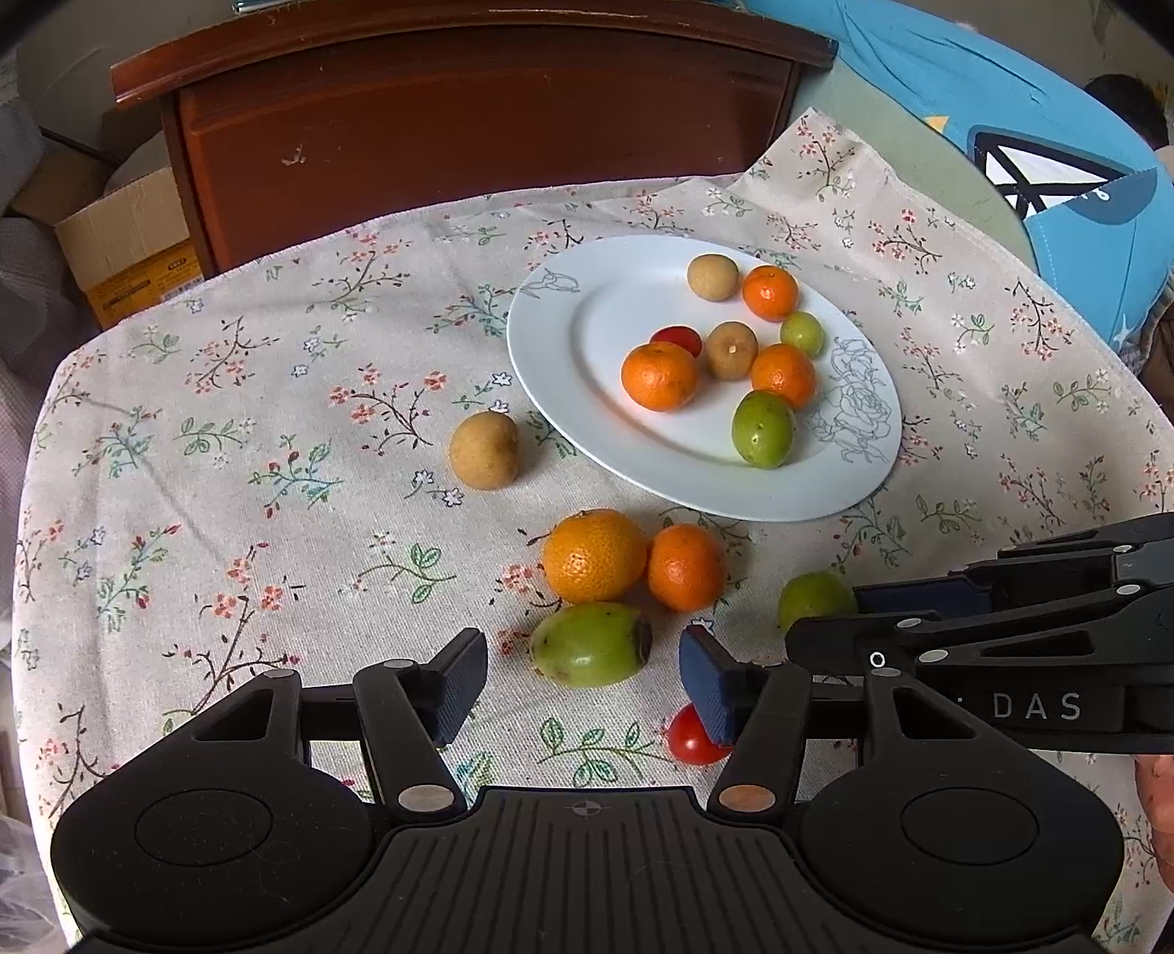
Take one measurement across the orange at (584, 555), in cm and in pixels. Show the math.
Actual size ~ 3.4 cm
Edge pixels: (542, 560), (646, 550)
Size in pixels = sqrt((646 - 542)**2 + (560 - 550)**2) = 104 px
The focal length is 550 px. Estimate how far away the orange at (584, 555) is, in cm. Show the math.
Depth = focal length * actual size / size in pixels = 550 * 3.4 / 104 = 18.0 cm
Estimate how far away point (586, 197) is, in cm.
35.0
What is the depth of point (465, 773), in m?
0.150
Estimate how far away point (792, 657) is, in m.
0.167
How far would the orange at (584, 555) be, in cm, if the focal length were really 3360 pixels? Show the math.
Depth = focal length * actual size / size in pixels = 3360 * 3.4 / 104 = 109.8 cm
